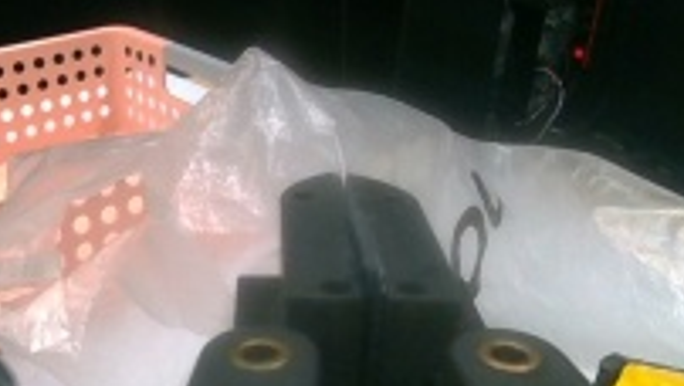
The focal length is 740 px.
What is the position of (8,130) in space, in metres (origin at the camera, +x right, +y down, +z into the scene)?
(-0.232, -0.044, 0.496)

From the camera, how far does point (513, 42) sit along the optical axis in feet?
6.247

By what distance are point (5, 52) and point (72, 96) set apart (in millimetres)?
60

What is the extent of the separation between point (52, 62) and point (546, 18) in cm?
164.3

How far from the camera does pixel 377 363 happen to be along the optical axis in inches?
3.20

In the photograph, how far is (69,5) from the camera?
120.6cm

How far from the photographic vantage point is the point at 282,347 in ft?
0.242

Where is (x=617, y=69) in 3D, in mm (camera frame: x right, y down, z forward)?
(691, -310, 1926)

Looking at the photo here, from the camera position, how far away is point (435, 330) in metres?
0.080

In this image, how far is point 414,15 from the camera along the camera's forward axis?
1.674 metres

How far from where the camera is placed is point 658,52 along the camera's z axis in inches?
71.59

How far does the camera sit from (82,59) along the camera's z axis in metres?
0.521

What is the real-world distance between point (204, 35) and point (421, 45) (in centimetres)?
50.7

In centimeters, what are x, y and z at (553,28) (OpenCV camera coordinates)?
(53.9, -42.1, 195.6)

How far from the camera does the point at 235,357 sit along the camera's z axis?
2.84 inches

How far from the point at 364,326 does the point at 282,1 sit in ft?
4.866
